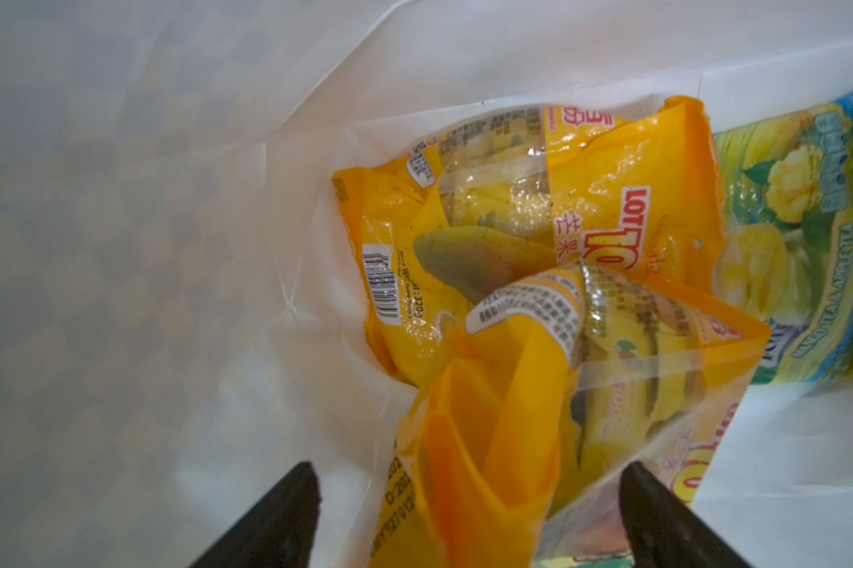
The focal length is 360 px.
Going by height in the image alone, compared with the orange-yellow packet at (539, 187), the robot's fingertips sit lower.
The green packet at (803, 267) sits 171 mm from the gripper's fingertips.
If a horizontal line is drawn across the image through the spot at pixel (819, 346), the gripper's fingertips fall below it.
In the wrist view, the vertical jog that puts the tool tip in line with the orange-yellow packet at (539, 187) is 51 mm up.
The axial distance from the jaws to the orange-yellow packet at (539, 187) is 86 mm.
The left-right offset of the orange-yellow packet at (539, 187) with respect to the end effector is 26 mm right.
